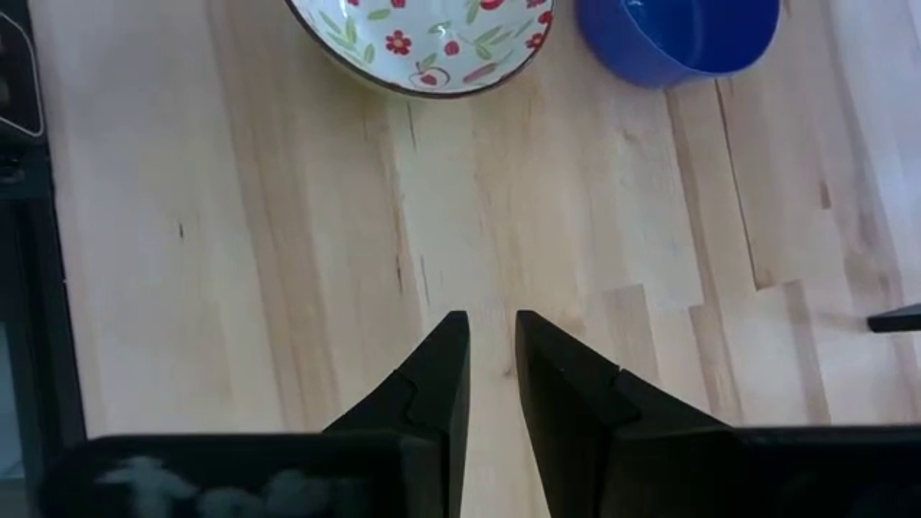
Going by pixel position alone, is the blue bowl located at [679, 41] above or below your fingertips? above
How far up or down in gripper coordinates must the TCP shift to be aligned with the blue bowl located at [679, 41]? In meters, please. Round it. 0.08 m up
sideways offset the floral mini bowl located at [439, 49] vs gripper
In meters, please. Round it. 0.02 m to the left
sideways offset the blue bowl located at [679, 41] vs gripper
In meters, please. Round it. 0.13 m to the right
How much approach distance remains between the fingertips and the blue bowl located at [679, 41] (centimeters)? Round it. 23 cm
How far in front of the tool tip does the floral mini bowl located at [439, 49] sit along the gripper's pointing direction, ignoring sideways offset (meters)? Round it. 0.16 m
